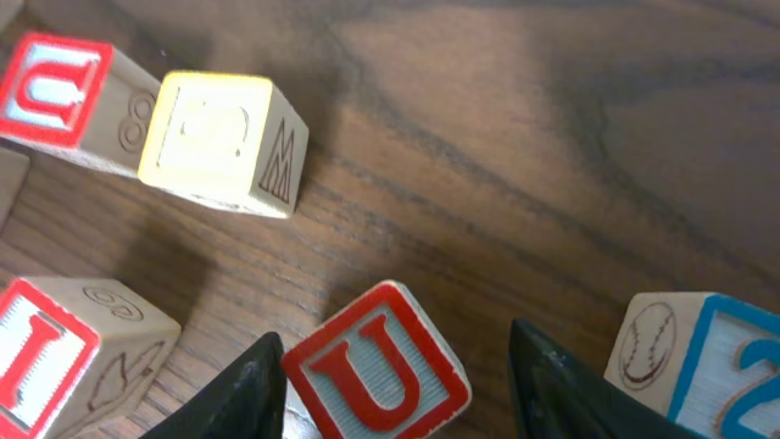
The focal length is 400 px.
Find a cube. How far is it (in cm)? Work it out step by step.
Pixel: (228, 132)
Edge pixels: (150, 125), (303, 155)
Size in pixels = sqrt((303 - 150)^2 + (155 - 125)^2) = 156 px
Physical size ≈ 4.0 cm
Depth = focal length * physical size / size in pixels = 400 * 4.0 / 156 = 10.3 cm
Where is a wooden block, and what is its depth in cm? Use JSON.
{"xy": [374, 371], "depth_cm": 8.0}
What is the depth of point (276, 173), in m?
0.105
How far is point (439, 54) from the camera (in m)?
0.126
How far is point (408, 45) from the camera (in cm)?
12.8
